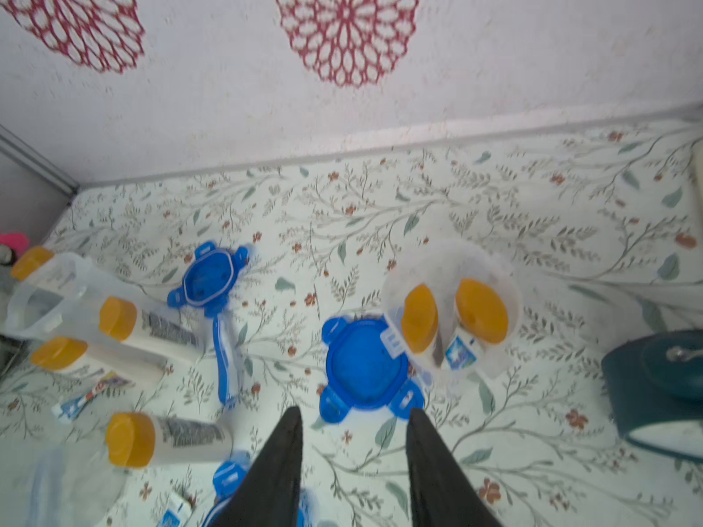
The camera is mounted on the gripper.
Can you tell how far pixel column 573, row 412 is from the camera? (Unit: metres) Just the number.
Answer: 0.251
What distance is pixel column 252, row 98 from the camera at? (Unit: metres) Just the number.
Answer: 0.469
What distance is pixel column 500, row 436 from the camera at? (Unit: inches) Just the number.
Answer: 10.1
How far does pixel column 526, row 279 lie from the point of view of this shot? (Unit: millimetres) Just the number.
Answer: 310
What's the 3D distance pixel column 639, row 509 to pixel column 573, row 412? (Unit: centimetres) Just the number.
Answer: 6.4
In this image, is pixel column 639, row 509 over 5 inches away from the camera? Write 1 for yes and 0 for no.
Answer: 1
